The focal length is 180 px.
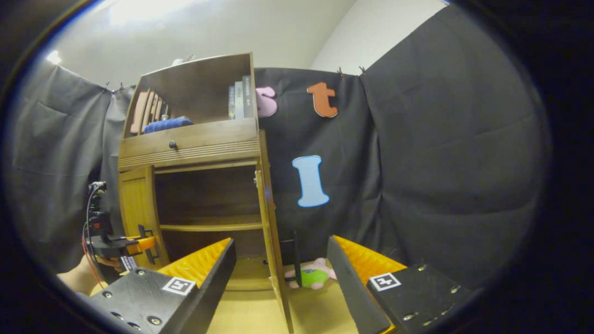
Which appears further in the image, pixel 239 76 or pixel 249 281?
pixel 239 76

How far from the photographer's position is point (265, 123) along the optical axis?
3.082 ft

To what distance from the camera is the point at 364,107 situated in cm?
109.1

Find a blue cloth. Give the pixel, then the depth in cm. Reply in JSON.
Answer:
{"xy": [167, 124], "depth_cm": 49.1}

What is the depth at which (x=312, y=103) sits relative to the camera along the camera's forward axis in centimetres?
102.9

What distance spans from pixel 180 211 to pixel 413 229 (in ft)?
4.104

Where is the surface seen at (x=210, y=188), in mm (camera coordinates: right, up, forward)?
(-436, -124, 823)

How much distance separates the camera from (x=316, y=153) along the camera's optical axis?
973 mm

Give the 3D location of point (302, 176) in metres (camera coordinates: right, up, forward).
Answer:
(0.031, -0.059, 0.929)

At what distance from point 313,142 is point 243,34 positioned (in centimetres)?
175.5

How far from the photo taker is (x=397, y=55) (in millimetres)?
746

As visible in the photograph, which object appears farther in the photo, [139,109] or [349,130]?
[349,130]

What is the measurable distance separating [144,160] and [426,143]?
1.191 metres

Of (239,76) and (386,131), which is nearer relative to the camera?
(239,76)

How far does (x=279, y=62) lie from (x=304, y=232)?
2.390 meters

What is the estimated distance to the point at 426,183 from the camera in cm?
71.5

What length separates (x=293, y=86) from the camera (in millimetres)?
1024

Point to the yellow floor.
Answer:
[250, 328]

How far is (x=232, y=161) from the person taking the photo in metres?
0.517

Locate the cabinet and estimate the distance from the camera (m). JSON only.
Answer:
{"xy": [189, 153], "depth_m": 0.472}
